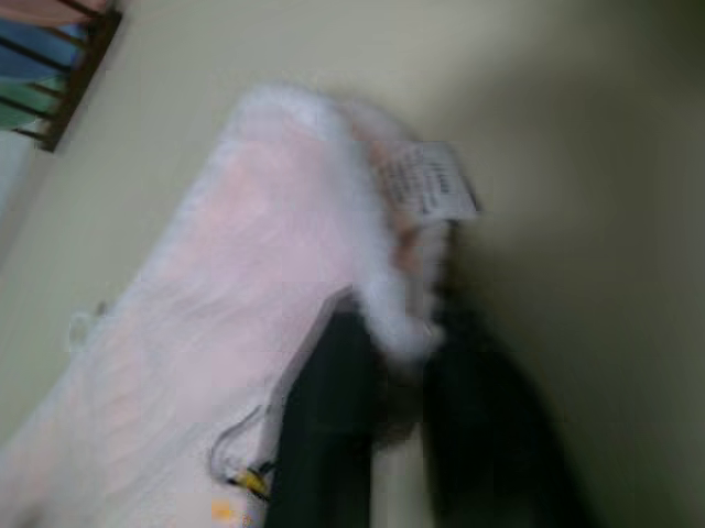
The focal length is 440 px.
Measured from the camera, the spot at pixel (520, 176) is 0.086 metres away.
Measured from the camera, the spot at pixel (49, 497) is 0.195 metres away.
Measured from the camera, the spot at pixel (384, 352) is 0.069 metres away.
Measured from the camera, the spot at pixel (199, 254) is 0.142 metres away.
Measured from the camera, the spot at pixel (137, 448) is 0.152 metres away.
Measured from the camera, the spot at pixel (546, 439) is 0.060 metres away.
